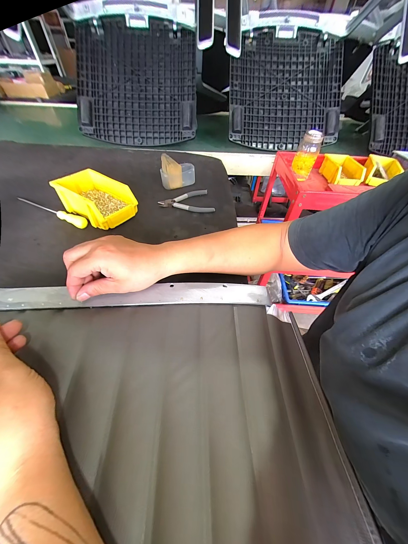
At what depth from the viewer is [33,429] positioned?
14.9 centimetres

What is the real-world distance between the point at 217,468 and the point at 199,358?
3.92 inches

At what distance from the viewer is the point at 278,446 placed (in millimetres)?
203

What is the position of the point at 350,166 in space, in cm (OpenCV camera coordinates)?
(58.4, -42.0, 77.5)

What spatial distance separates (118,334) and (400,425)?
0.966 ft

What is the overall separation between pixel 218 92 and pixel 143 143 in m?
0.76

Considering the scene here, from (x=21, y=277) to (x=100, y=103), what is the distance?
0.94 m

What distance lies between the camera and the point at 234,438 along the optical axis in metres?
0.20

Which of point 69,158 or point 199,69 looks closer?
point 69,158

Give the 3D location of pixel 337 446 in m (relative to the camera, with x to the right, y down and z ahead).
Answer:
(0.156, 0.203, 0.226)

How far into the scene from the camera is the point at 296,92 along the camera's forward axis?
916mm

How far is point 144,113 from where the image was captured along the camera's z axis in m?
0.87

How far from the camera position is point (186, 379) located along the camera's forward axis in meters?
0.23

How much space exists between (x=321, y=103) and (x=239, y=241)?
1046 mm

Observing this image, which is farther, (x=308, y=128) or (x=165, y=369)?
(x=308, y=128)

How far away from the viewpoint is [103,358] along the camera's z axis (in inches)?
9.23

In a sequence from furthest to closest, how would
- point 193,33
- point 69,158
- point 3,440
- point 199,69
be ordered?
point 199,69 → point 193,33 → point 69,158 → point 3,440

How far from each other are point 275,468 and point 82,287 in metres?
0.30

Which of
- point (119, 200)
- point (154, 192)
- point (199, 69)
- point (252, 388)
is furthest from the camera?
point (199, 69)

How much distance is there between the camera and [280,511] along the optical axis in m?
0.17

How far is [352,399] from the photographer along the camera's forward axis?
212 millimetres

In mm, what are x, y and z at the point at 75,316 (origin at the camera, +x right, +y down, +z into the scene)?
(-180, 63, 271)

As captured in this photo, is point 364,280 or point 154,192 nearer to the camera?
point 364,280
